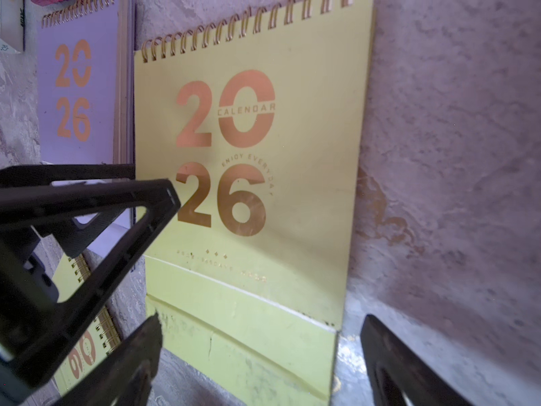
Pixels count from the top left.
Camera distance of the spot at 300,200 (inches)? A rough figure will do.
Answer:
4 inches
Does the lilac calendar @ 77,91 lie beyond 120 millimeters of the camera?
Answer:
yes
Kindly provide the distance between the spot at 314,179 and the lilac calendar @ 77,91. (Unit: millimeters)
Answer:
233 millimeters
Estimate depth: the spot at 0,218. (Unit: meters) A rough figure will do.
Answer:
0.07 meters
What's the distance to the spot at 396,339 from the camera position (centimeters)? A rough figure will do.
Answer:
8 centimeters
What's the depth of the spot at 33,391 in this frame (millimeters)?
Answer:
73 millimeters
